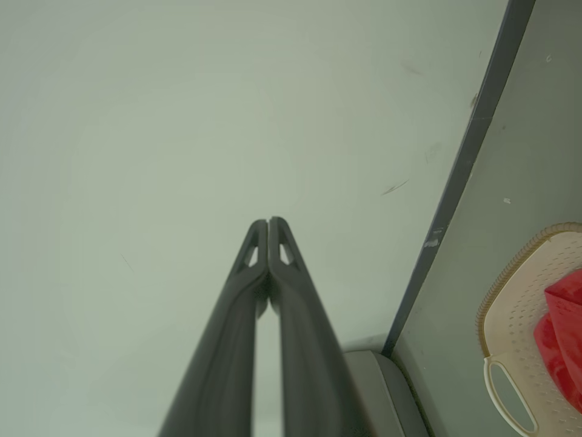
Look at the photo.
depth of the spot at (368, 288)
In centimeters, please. 95.9 centimeters.
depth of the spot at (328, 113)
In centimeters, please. 53.7 centimeters.
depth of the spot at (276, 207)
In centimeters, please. 66.0 centimeters.
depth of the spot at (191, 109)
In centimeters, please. 47.4 centimeters.
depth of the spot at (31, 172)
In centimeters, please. 47.8 centimeters.
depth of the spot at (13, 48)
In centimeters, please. 35.8 centimeters.
